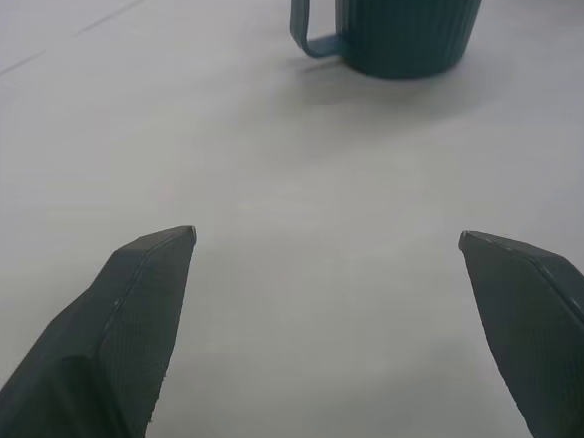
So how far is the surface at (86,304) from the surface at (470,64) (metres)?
roughly 0.225 metres

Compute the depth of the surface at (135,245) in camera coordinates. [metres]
roughly 0.081 metres

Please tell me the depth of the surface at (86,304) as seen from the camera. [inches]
roughly 2.5 inches

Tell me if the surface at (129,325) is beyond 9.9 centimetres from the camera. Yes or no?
no

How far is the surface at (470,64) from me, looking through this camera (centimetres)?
roughly 21.6 centimetres

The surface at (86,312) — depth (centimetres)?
roughly 6.3 centimetres

